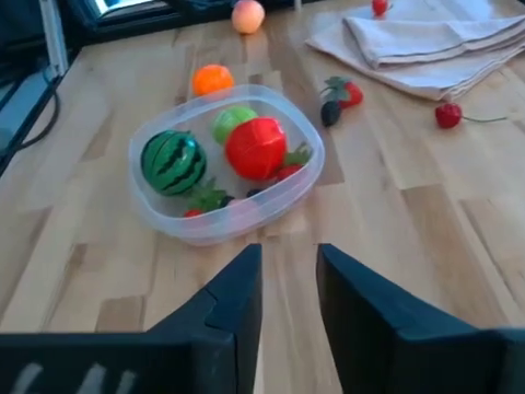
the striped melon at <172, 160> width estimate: 6 cm
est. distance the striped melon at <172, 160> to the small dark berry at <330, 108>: 18 cm
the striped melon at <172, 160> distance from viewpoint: 30 cm
